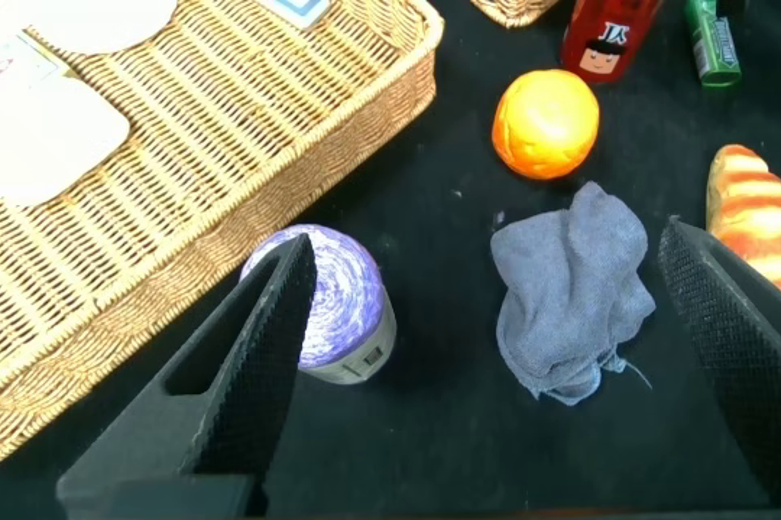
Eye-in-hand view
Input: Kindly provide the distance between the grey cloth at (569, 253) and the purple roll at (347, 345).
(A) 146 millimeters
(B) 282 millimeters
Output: (A)
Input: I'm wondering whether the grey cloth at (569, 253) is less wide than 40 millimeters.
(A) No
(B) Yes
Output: (A)
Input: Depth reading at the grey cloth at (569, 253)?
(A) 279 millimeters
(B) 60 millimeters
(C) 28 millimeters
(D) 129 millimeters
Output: (A)
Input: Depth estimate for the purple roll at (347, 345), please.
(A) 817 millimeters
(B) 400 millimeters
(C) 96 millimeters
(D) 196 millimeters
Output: (D)
